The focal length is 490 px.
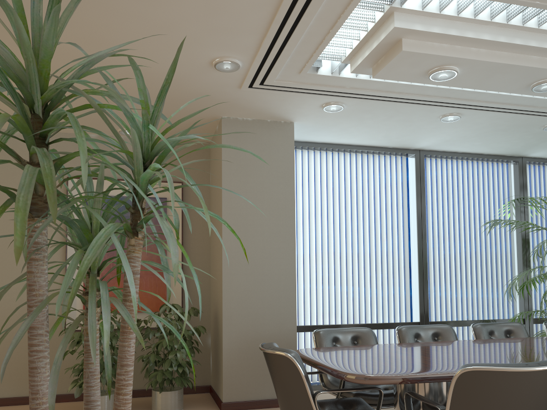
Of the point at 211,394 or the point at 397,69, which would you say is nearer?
the point at 397,69

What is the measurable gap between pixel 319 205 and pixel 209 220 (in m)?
5.16

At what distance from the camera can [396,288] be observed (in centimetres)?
629

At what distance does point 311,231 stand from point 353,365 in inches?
126

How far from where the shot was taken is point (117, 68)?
415 cm

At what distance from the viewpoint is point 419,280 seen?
628 centimetres

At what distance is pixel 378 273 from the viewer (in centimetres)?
626

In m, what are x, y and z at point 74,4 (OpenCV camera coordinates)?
(-0.48, -0.48, 1.23)

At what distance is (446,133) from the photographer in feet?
19.3

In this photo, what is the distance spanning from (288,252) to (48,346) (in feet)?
13.6

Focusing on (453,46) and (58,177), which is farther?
(453,46)

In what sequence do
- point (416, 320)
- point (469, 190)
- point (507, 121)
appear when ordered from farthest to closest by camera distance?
1. point (469, 190)
2. point (416, 320)
3. point (507, 121)

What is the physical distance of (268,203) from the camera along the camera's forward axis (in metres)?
5.25

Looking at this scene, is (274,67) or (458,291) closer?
(274,67)

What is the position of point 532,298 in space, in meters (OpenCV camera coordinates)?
(3.66, 1.31, 6.80)

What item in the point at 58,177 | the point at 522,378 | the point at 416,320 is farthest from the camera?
the point at 416,320

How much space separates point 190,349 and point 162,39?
3065 millimetres

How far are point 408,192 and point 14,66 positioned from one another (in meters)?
5.97

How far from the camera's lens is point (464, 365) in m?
2.35

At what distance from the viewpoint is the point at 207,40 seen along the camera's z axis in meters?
3.72

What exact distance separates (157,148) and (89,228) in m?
0.34

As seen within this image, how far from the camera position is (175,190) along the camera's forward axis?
5.91 meters

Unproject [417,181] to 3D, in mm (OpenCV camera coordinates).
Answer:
(1893, -297, 6496)
